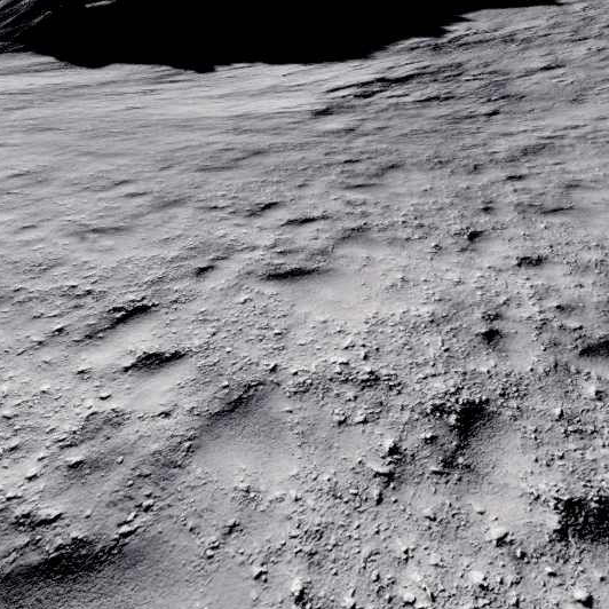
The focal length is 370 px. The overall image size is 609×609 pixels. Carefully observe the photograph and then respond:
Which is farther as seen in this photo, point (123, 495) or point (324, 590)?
point (123, 495)

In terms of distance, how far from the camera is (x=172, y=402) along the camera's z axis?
3.65 meters

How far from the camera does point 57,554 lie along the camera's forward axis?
2.62 meters

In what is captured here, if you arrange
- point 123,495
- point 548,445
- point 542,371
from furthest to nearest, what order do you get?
point 542,371, point 548,445, point 123,495

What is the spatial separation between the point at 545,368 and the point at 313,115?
14.4 meters

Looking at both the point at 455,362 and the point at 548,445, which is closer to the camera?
the point at 548,445

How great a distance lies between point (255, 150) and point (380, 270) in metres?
7.47

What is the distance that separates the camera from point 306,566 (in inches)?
105

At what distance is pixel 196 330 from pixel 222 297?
76cm

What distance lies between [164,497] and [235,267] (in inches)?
140

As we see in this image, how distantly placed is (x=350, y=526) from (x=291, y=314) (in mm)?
2554

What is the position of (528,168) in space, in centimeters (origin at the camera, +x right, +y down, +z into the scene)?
(579, -355, 959)

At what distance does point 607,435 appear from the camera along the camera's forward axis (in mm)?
3636

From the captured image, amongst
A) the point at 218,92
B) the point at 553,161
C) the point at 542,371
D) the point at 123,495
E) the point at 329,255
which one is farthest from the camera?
the point at 218,92

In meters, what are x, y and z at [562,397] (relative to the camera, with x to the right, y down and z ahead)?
(2.64, 0.94, 3.95)

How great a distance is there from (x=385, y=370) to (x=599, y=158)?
1032 centimetres

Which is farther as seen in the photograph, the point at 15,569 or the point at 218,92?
the point at 218,92

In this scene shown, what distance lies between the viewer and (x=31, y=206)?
7.74m

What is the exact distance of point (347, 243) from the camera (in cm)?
659

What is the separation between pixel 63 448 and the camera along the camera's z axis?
3213 millimetres

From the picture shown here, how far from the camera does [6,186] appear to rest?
8.81 meters

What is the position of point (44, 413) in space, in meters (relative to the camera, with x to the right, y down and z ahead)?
(-2.51, 1.04, 3.49)

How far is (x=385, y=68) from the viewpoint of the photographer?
22.4 meters
